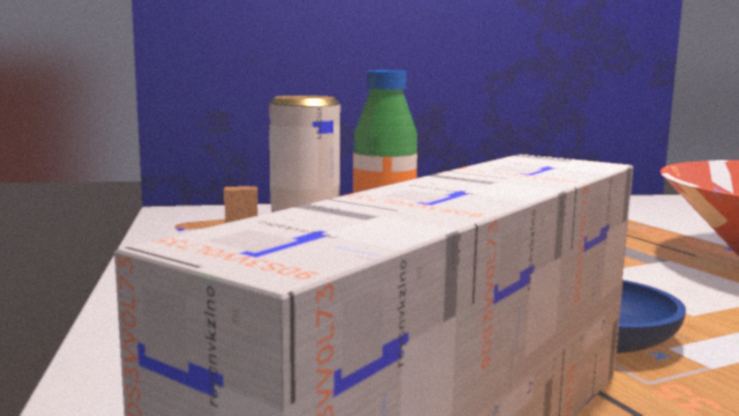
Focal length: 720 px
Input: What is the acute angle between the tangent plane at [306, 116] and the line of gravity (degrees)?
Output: 0°
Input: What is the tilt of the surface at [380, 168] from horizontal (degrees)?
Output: 90°
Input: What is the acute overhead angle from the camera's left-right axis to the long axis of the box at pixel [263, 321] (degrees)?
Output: 54°
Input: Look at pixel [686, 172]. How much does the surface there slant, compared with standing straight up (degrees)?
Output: 44°
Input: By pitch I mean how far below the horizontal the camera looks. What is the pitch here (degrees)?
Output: 12°
